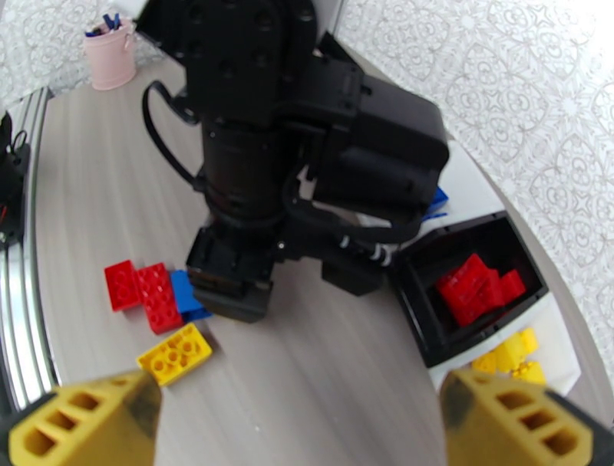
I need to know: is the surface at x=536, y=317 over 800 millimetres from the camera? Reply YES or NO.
NO.

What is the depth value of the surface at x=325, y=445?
Roughly 243 millimetres.

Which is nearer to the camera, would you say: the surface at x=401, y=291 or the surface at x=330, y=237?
The surface at x=330, y=237.

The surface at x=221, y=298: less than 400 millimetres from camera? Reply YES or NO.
YES.

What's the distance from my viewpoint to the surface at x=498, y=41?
Roughly 396 millimetres.

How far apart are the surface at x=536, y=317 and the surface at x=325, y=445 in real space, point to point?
Roughly 287 millimetres.

